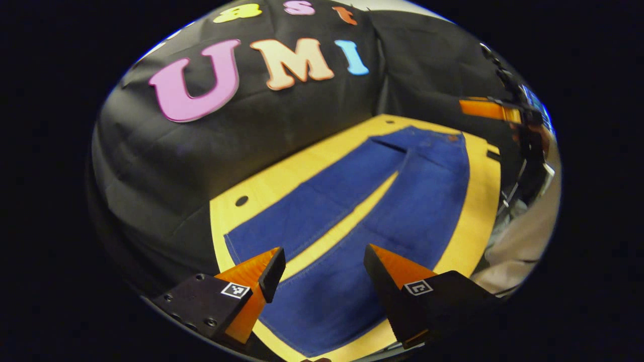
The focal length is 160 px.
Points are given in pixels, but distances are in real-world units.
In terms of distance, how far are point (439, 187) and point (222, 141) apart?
731mm

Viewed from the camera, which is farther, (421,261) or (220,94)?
(220,94)

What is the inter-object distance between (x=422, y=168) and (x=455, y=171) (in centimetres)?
12.8

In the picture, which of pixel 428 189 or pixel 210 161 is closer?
pixel 428 189

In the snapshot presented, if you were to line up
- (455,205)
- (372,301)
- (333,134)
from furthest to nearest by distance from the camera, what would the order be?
(333,134), (455,205), (372,301)

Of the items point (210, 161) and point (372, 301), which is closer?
point (372, 301)

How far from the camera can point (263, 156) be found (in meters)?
0.619

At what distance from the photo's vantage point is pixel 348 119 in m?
0.750

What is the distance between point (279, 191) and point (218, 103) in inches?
15.75

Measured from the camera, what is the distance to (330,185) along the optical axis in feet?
1.629

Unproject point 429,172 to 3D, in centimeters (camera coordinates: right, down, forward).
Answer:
(33.8, -4.0, 42.2)

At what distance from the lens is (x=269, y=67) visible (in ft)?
1.328

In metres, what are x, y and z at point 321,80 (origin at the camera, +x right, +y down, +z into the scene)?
(-0.002, -0.498, 0.552)

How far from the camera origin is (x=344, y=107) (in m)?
0.696

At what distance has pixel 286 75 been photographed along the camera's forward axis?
459 mm

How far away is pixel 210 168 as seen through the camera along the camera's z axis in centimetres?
50.7

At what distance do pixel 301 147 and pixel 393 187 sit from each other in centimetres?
45.0

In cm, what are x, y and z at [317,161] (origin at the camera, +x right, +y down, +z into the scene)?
(-1.7, -10.0, 62.7)

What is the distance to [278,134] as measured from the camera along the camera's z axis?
60.8cm

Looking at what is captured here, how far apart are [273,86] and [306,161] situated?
0.362 metres

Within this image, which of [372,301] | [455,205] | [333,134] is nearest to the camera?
[372,301]

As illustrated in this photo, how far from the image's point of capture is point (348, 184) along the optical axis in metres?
0.481

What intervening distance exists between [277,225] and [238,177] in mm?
337
